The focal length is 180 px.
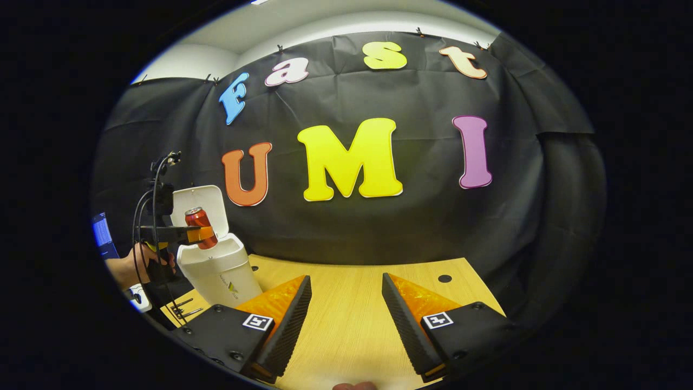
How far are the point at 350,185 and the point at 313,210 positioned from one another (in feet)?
0.603

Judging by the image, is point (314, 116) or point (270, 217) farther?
point (270, 217)

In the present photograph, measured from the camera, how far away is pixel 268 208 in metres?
0.693

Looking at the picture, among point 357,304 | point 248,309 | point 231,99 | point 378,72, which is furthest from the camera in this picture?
point 231,99

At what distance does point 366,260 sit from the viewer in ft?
2.305

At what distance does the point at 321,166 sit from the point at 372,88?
42.1 centimetres

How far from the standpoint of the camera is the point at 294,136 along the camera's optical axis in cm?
63.1

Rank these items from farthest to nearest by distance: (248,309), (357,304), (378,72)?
1. (378,72)
2. (357,304)
3. (248,309)

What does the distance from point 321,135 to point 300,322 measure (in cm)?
64.2

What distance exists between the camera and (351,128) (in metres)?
0.586

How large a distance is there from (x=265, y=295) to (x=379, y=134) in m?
0.604

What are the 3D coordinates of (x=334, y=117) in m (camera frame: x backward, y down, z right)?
(-0.594, -0.357, -0.055)

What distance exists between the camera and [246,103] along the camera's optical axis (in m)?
0.655

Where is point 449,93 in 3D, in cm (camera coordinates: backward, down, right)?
(-48.3, -48.9, 40.6)

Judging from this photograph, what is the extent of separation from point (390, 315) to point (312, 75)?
3.598ft

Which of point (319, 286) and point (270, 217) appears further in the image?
point (270, 217)

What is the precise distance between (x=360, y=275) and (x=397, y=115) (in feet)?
2.351

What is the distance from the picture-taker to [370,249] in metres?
0.678

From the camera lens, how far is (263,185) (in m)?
0.683

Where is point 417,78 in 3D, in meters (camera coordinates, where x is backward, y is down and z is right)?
(-0.506, -0.574, 0.285)

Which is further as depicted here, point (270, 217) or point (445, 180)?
point (270, 217)

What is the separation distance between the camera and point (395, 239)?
2.116 feet

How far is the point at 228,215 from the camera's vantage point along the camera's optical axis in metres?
0.752
